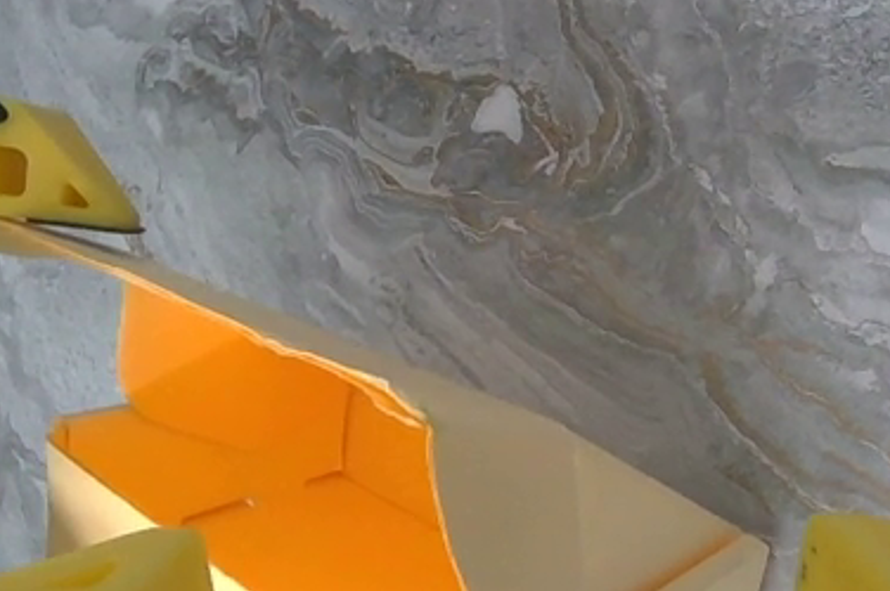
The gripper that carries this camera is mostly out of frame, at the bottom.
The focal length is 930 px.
What distance along the pointing axis separates the jaws from the half-raised paper box at 481,542?
I'd say 3.5 cm.
Left/right offset of the half-raised paper box at 481,542 with respect to the end effector?
0.3 cm to the left or so.
